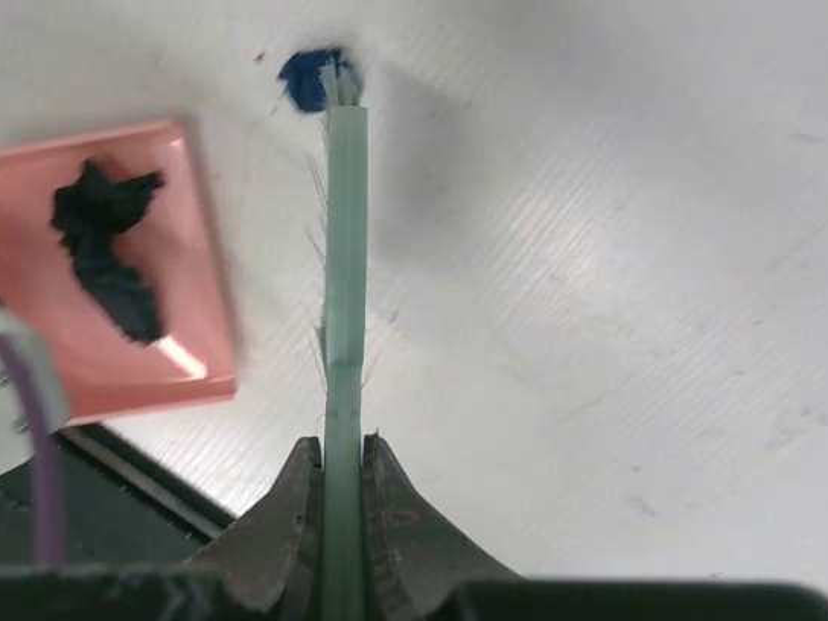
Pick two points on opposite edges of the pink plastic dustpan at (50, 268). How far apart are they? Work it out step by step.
Actual size ≈ 15.6 cm
Opposite edges: (29, 146), (78, 422)
Size in pixels = √((78 - 29)² + (422 - 146)²) = 280 px
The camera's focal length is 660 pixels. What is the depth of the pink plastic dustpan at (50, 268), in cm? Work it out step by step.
Depth = focal length × actual size / size in pixels = 660 × 15.6 / 280 = 36.8 cm
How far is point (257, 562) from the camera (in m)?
0.077
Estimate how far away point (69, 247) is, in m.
0.352
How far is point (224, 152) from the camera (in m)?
0.330
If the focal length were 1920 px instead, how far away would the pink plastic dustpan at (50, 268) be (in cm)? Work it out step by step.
Depth = focal length × actual size / size in pixels = 1920 × 15.6 / 280 = 107.0 cm
